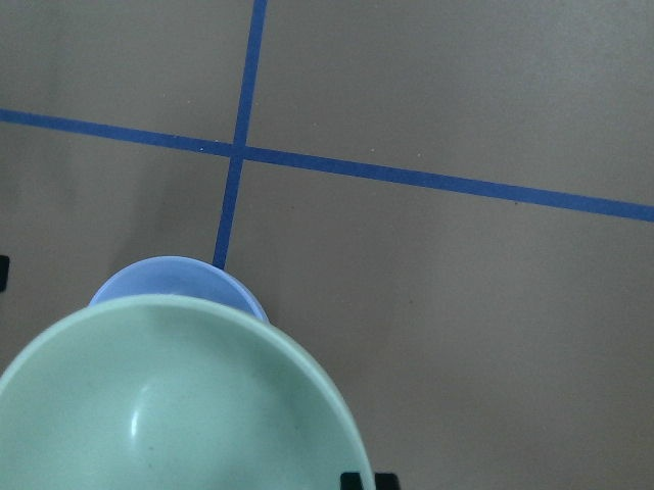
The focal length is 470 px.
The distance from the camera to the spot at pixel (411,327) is 0.328 meters.
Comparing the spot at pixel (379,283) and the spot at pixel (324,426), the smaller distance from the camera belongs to the spot at pixel (324,426).
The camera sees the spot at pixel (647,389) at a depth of 0.301 meters.
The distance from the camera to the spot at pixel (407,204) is 0.328 meters.
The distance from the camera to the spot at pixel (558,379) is 0.311 meters.
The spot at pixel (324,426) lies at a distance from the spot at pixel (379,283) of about 0.166 meters.
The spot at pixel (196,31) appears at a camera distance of 0.356 meters.
